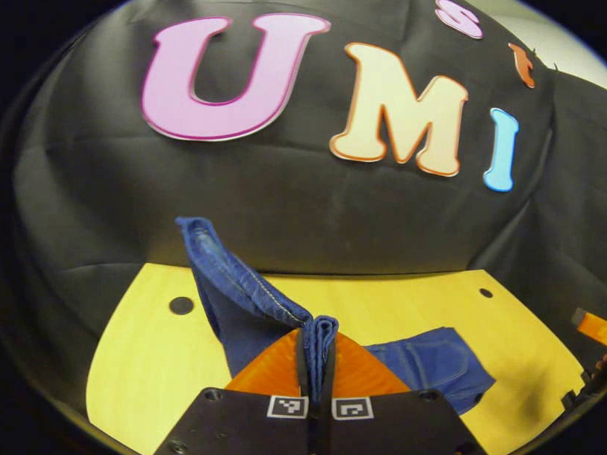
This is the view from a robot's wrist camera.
Q: Measure the straight-line distance from the yellow wooden table located at [152, 357] to pixel [165, 184].
A: approximately 14.0 inches
Q: what is distance of the yellow wooden table located at [152, 357] to the camera
A: approximately 11.0 inches
Q: Next, the distance between pixel [230, 117] and pixel [213, 393].
A: approximately 16.2 inches
Q: How far does pixel [180, 329] sit from pixel [156, 341]?
A: approximately 2.4 inches
